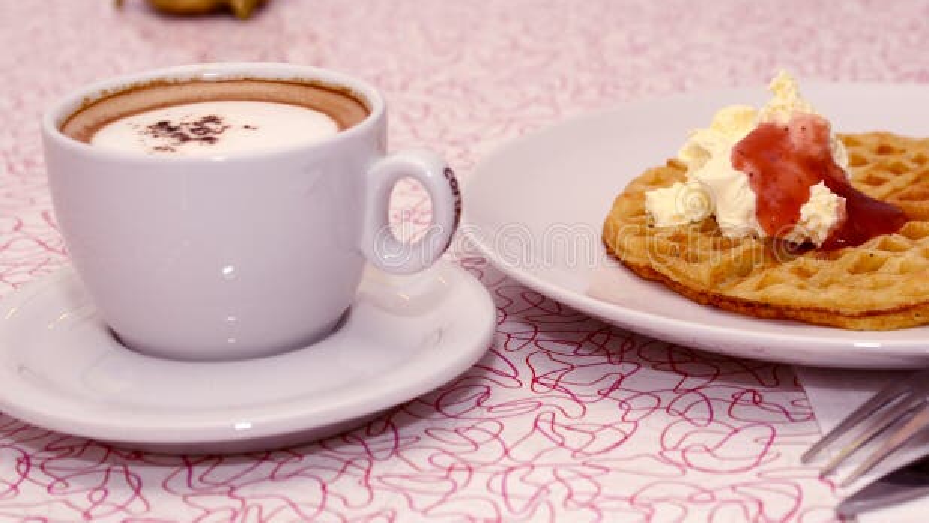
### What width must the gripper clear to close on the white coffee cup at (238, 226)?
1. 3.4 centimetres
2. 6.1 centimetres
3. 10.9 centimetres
3

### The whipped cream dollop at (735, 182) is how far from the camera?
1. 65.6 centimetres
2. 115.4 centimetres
1

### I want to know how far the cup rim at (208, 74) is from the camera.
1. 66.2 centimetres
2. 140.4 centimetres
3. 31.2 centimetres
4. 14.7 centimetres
1

